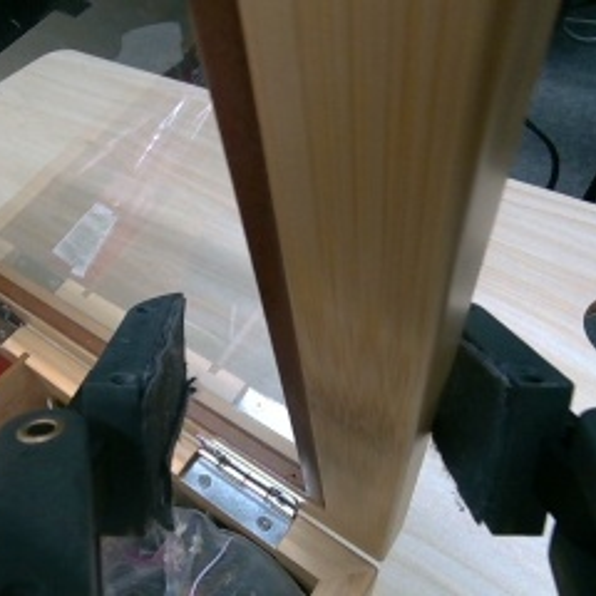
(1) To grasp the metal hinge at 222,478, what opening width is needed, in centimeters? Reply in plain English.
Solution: It measures about 1.7 cm.
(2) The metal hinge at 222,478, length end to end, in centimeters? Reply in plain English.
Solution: Maybe 3.7 cm.
